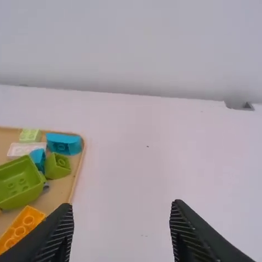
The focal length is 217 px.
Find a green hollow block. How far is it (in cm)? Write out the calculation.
Pixel: (16, 183)
Endpoints: (8, 162), (26, 205)
Span in pixels = √((26 - 8)² + (205 - 162)²) = 47 px
True span ≈ 7.0 cm
Depth = focal length · true span / span in pixels = 217 · 7.0 / 47 = 32.3 cm
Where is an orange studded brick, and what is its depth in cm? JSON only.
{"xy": [23, 226], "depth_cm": 27.8}
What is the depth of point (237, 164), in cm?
39.5
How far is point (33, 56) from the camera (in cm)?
53.1
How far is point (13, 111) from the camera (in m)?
0.482
